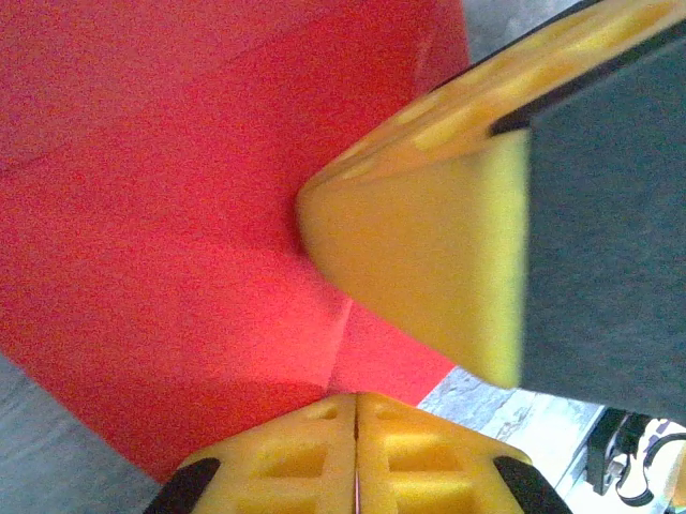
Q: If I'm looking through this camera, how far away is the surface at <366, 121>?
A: About 0.081 metres
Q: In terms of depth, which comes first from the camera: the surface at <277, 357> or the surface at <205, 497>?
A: The surface at <205, 497>
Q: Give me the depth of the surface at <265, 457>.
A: About 0.069 metres
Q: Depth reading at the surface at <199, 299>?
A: About 0.069 metres
